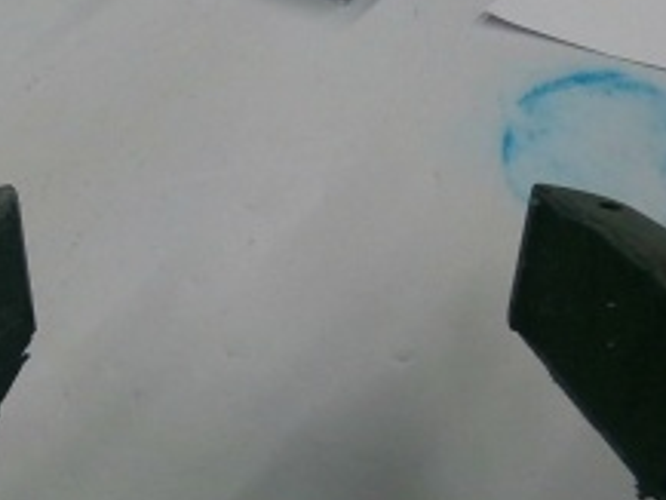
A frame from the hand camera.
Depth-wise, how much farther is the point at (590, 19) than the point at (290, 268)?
3 cm
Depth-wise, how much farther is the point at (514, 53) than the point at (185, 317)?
3 cm
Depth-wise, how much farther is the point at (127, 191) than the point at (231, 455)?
4 cm
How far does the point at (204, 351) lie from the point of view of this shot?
15 cm
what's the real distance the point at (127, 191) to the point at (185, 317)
5 cm
